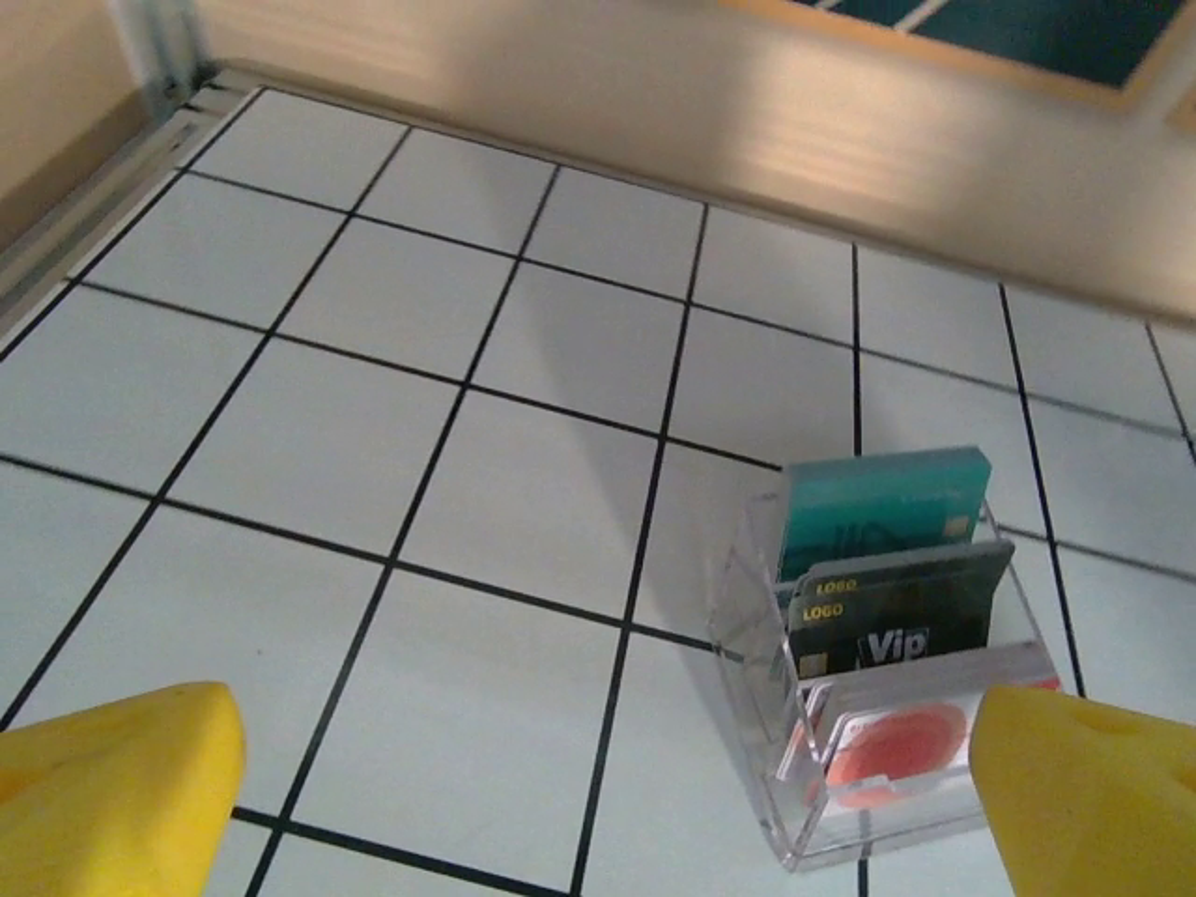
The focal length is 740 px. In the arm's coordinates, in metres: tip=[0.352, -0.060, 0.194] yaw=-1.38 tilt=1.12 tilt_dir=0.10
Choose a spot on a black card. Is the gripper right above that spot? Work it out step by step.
Black card: pixel (897, 617)
Going straight down, the gripper lands: below the picture
Gap right in the picture ≈ 0.132 m
Gap up in the picture ≈ 0.083 m
Picture right, in the arm's axes = (cos(yaw), sin(yaw)) = (cos(-1.38), sin(-1.38)) = (0.190, -0.982)
Picture up, in the arm's axes = (-sin(yaw), cos(yaw)) = (0.982, 0.190)
Move = gap right × picture right + gap up × picture up = 0.132 × (0.190, -0.982) + 0.083 × (0.982, 0.190) = (0.107, -0.114) m
Target = tip + move = (0.352, -0.060) + (0.107, -0.114) = (0.459, -0.174) m
Distance to move = √(0.107² + (-0.114)²) = 0.156 m
Lined up (within 0.02 m)? 0.156 ≥ 0.02, so no
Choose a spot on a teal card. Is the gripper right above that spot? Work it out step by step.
Teal card: pixel (882, 505)
Going straight down, the gripper lands: below the picture
Gap right in the picture ≈ 0.127 m
Gap up in the picture ≈ 0.120 m
Picture right, in the arm's axes = (cos(yaw), sin(yaw)) = (cos(-1.38), sin(-1.38)) = (0.190, -0.982)
Picture up, in the arm's axes = (-sin(yaw), cos(yaw)) = (0.982, 0.190)
Move = gap right × picture right + gap up × picture up = 0.127 × (0.190, -0.982) + 0.120 × (0.982, 0.190) = (0.142, -0.102) m
Target = tip + move = (0.352, -0.060) + (0.142, -0.102) = (0.494, -0.162) m
Distance to move = √(0.142² + (-0.102)²) = 0.175 m
Lined up (within 0.02 m)? 0.175 ≥ 0.02, so no
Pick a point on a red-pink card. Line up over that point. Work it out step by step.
Red-pink card: pixel (894, 744)
Going straight down, the gripper lands: below the picture
Gap right in the picture ≈ 0.124 m
Gap up in the picture ≈ 0.041 m
Picture right, in the arm's axes = (cos(yaw), sin(yaw)) = (cos(-1.38), sin(-1.38)) = (0.190, -0.982)
Picture up, in the arm's axes = (-sin(yaw), cos(yaw)) = (0.982, 0.190)
Move = gap right × picture right + gap up × picture up = 0.124 × (0.190, -0.982) + 0.041 × (0.982, 0.190) = (0.064, -0.114) m
Target = tip + move = (0.352, -0.060) + (0.064, -0.114) = (0.416, -0.174) m
Distance to move = √(0.064² + (-0.114)²) = 0.131 m
Lined up already (within 0.02 m)? 0.131 ≥ 0.02, so no
